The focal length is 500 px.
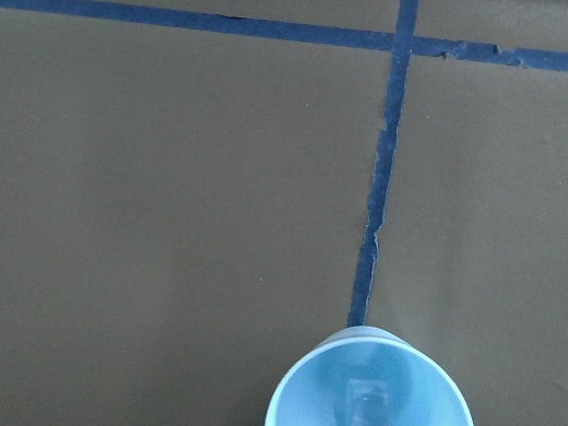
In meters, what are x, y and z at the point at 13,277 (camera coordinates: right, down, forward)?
(-0.155, 0.037, 0.293)

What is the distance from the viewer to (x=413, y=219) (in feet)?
0.861

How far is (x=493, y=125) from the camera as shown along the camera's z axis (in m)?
0.259

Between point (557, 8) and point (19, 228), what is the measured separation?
0.316 metres

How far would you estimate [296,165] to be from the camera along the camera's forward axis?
0.895 feet

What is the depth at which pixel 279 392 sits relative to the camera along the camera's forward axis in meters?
0.188

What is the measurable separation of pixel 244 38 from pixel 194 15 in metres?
0.031

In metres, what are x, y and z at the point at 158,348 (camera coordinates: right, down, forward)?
(-0.069, 0.075, 0.279)

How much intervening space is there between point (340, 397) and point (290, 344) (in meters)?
0.038

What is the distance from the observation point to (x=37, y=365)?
11.36 inches

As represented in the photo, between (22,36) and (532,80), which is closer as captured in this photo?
(532,80)

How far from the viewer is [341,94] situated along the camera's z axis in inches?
10.66

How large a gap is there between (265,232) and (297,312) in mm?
47

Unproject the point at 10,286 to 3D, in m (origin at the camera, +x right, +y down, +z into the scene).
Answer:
(-0.157, 0.042, 0.293)

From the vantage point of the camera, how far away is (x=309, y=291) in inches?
10.57

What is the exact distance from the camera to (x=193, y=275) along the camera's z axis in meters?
0.278

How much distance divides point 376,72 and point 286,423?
0.589 feet

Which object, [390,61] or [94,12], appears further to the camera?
[94,12]

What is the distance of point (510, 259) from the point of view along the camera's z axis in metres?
0.254

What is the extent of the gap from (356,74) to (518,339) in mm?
160
